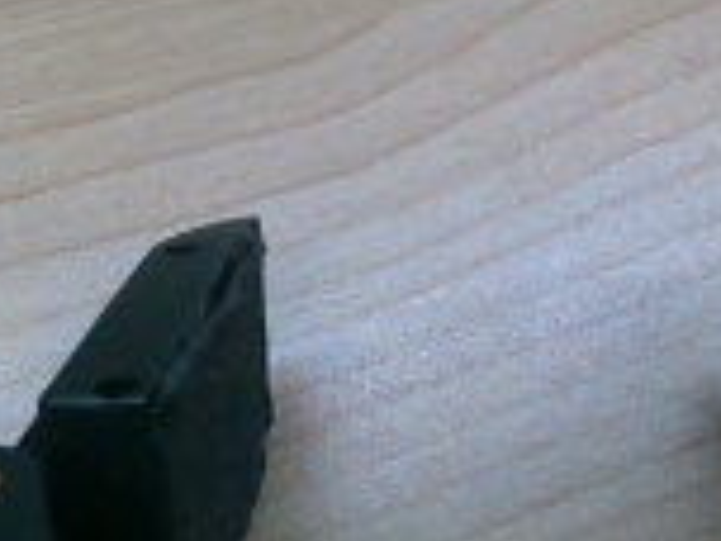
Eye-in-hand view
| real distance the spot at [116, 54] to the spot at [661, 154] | 7.2 cm |
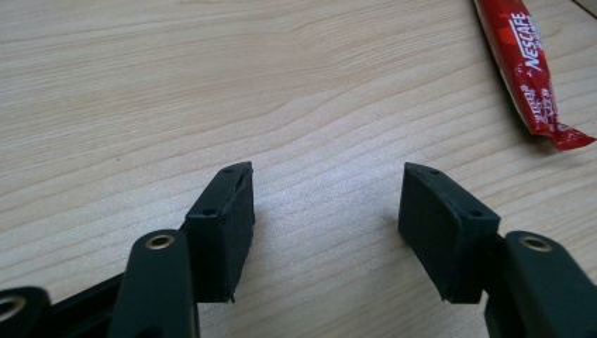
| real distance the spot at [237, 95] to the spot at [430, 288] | 11.0 cm |
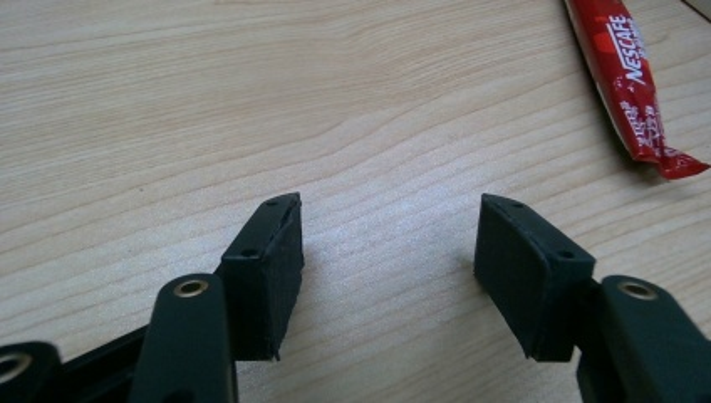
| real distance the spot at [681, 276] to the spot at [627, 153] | 4.7 cm |
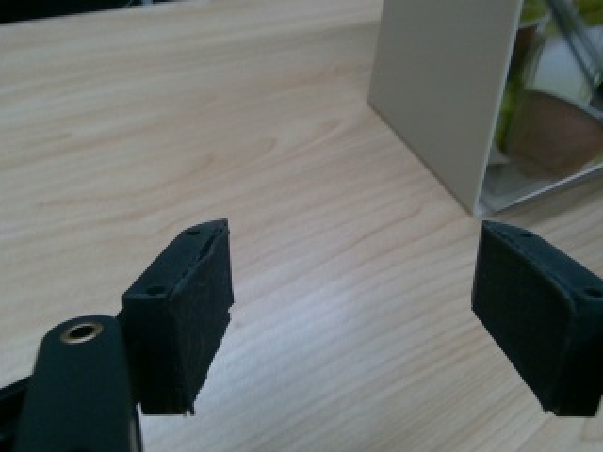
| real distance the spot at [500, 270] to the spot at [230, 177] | 18.3 cm |
